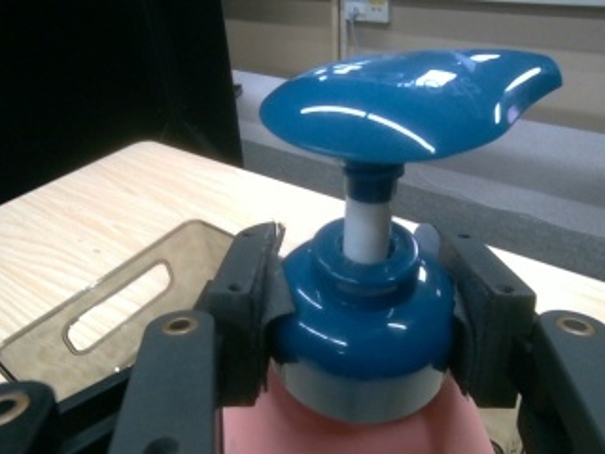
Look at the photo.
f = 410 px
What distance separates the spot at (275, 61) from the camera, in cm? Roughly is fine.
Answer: 182cm or so.
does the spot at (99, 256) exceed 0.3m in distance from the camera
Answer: yes
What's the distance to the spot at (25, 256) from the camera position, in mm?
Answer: The depth is 428mm.
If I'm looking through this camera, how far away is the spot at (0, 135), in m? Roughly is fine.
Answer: Its depth is about 0.88m.
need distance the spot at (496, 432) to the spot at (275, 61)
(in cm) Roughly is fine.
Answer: The distance is about 182cm.
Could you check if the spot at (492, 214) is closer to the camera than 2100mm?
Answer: yes
